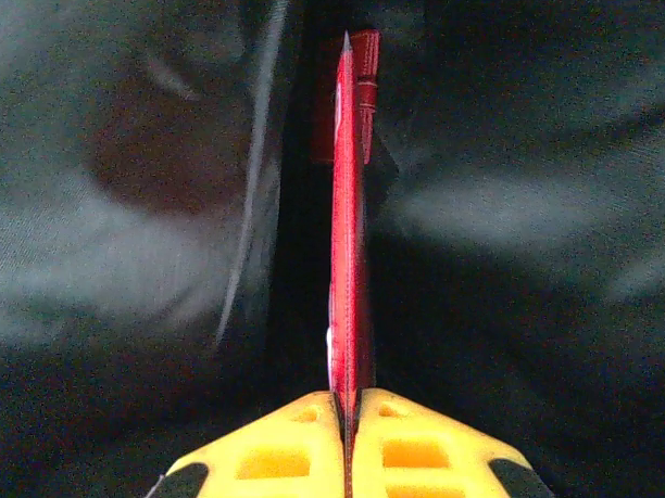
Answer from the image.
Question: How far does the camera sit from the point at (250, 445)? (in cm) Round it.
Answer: 7 centimetres

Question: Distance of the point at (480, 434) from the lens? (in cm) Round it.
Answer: 7 centimetres

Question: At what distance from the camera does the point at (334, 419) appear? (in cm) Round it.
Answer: 8 centimetres

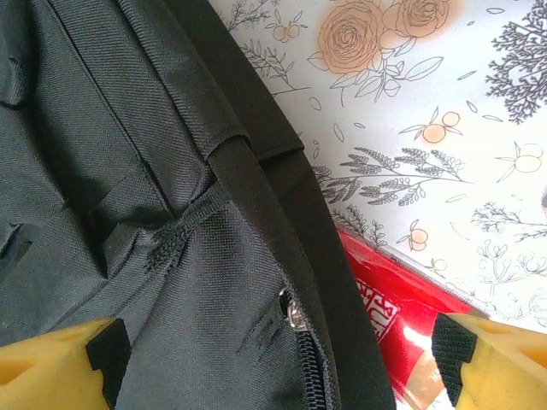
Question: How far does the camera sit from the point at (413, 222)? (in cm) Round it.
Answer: 20 centimetres

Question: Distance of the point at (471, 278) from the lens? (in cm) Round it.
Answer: 19 centimetres

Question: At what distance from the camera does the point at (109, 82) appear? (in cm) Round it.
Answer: 17 centimetres

